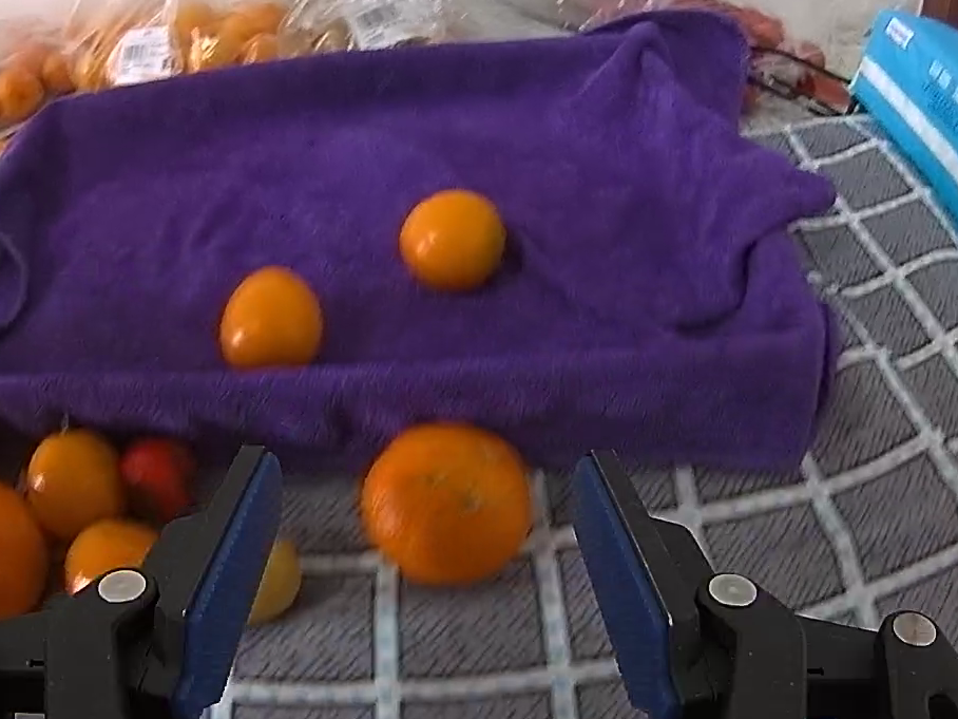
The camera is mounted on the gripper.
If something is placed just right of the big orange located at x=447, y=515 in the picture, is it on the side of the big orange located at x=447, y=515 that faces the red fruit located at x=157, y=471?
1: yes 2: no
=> 2: no
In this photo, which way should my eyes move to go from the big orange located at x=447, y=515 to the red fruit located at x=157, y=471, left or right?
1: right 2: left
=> 2: left
